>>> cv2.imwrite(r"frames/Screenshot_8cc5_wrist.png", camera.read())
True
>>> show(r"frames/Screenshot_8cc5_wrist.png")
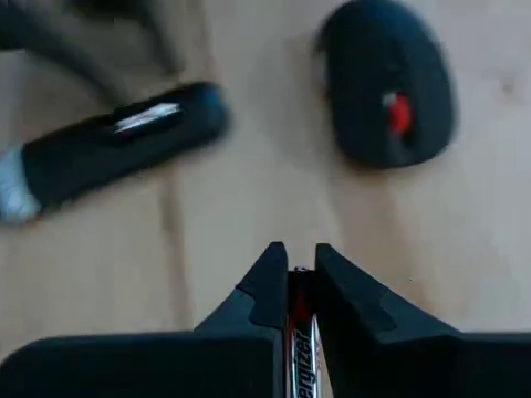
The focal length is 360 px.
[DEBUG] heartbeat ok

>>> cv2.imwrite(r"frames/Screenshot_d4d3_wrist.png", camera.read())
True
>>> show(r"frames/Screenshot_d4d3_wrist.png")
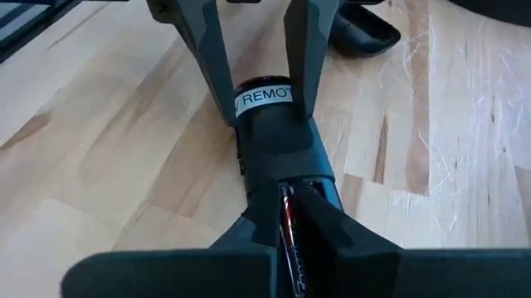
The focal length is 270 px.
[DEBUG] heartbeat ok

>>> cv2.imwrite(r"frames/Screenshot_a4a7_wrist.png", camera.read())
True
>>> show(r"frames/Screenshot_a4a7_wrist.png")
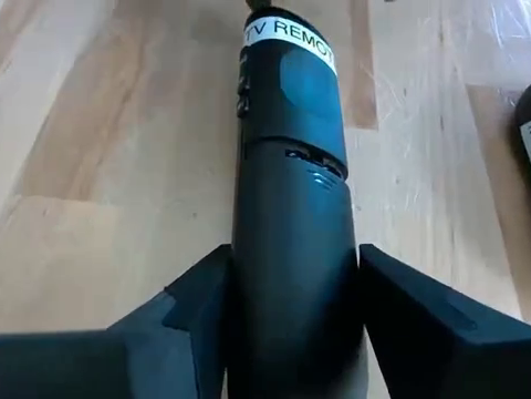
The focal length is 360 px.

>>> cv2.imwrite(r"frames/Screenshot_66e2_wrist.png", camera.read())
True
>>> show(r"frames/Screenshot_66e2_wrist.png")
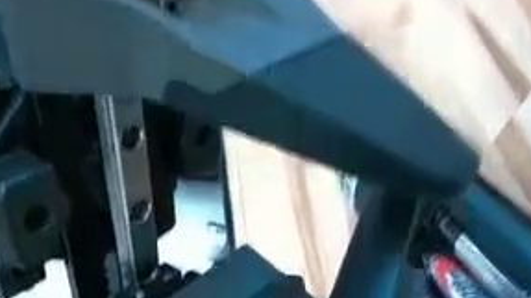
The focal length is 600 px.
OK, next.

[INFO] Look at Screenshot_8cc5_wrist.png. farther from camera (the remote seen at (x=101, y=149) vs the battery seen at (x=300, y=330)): remote
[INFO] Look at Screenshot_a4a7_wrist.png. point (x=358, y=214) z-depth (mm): 129
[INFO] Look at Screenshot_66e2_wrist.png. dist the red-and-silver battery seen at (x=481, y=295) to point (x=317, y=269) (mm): 141
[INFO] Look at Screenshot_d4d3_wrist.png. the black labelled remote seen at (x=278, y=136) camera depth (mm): 119
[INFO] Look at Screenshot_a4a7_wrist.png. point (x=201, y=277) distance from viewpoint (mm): 83
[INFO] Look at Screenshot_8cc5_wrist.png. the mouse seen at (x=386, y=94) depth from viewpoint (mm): 162
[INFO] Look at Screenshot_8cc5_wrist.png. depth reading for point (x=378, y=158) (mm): 169
